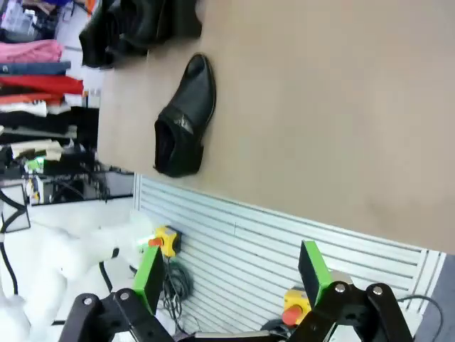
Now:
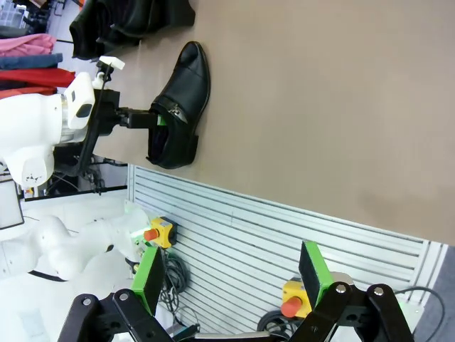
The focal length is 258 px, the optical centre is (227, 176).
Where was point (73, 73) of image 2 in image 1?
[81, 81]
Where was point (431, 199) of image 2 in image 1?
[429, 209]
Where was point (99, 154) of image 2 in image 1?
[106, 162]
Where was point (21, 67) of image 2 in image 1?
[30, 73]
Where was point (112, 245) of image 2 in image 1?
[117, 249]
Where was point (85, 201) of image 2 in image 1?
[91, 208]
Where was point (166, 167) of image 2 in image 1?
[172, 175]
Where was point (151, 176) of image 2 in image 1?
[157, 185]
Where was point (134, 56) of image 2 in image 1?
[142, 66]
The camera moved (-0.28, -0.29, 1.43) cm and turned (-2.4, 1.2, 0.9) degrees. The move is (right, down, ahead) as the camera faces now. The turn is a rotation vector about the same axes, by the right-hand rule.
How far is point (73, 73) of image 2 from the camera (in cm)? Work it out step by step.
In image 1: (81, 81)
Lens distortion: too large to triangulate
Depth ≈ 158.8 cm
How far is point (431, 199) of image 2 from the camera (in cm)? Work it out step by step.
In image 1: (429, 209)
Lens distortion: too large to triangulate
Depth ≈ 28.9 cm
